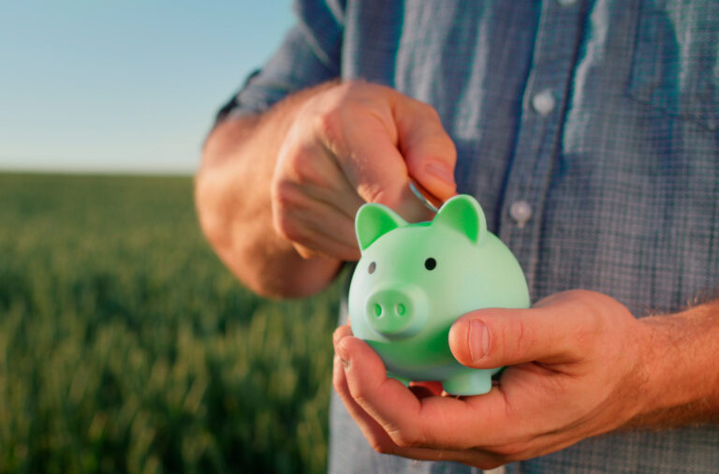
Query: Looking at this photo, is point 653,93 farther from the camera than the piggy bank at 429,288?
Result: yes
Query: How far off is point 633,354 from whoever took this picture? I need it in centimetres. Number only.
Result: 37.5
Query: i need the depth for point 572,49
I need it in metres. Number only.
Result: 0.458
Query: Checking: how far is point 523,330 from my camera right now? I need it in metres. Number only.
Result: 0.340
